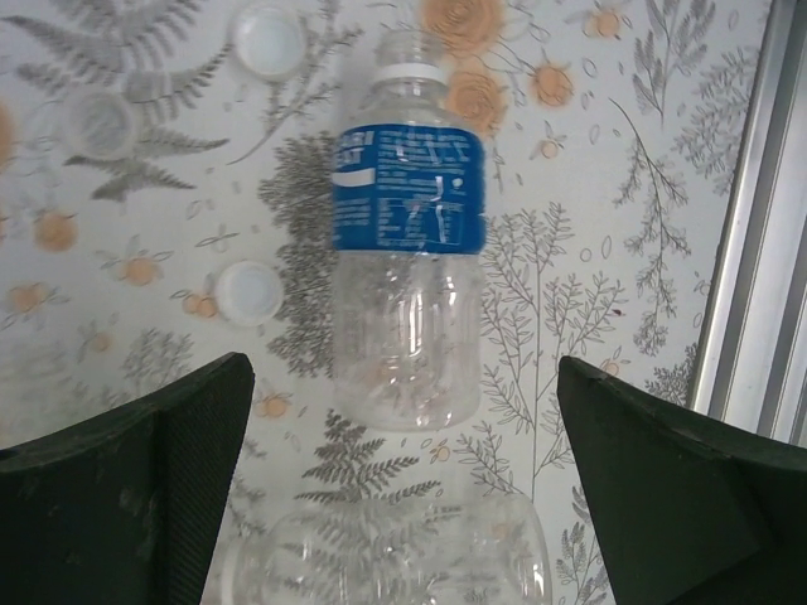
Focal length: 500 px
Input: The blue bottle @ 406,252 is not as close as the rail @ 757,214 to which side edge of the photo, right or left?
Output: Right.
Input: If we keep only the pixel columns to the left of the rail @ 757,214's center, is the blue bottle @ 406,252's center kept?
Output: Yes.
